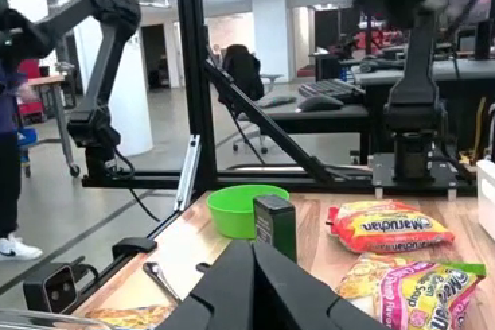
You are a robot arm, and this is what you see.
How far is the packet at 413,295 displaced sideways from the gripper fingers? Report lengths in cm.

Something like 15.8 centimeters to the right.

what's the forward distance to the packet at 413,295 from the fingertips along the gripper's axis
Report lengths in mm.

About 214 millimeters, forward only.

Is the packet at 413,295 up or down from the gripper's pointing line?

It's down in the gripper's frame.

